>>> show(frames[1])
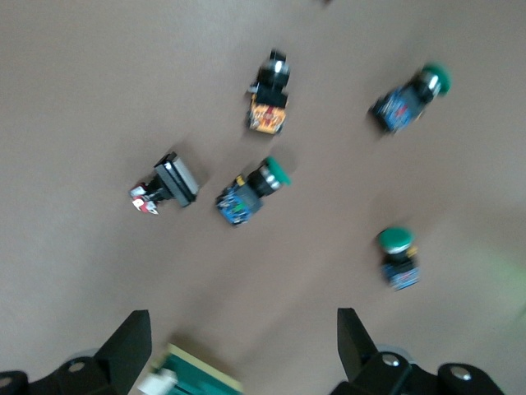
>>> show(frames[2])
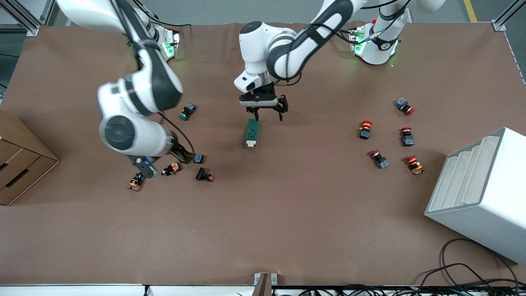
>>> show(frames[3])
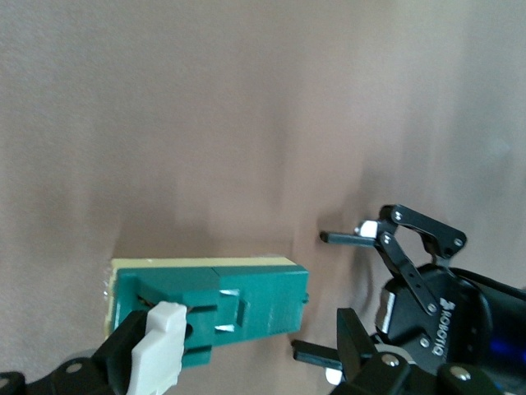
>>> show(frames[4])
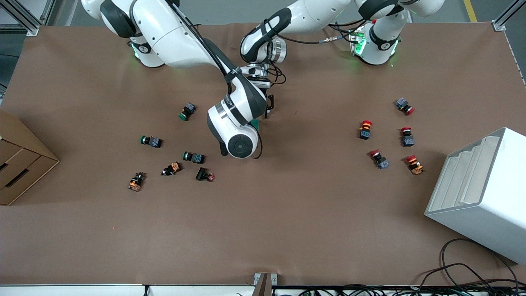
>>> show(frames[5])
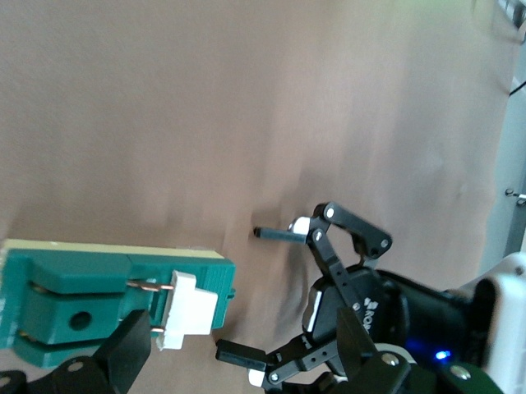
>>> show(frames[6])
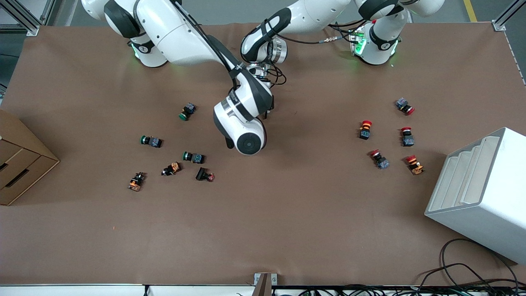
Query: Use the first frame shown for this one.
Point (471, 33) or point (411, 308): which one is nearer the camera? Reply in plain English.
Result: Point (471, 33) is the nearer one.
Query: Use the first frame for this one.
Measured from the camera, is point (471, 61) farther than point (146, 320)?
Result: Yes
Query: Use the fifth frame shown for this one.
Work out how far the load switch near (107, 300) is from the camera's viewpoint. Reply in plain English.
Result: Looks like 5.7 inches.
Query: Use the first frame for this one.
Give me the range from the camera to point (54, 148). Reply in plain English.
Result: It's roughly 12.0 inches from the lens.
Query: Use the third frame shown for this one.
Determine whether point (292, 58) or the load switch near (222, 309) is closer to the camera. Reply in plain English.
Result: The load switch near (222, 309) is closest.
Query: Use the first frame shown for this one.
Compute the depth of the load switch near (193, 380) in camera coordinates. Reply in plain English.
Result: Close to 15.0 inches.
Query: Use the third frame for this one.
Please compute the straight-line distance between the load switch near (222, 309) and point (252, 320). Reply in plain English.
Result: 1.0 inches
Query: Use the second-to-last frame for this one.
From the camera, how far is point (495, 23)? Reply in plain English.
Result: Estimated at 18.4 inches.
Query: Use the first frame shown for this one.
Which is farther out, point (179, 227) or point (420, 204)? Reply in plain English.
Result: The more distant is point (420, 204).
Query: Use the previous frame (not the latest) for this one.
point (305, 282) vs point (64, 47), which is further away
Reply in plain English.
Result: Point (305, 282) is more distant.
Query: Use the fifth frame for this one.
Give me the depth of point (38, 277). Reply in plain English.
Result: Maybe 5.4 inches.
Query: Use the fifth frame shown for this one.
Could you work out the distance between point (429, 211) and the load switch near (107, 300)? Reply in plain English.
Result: It comes to 16.5 inches.
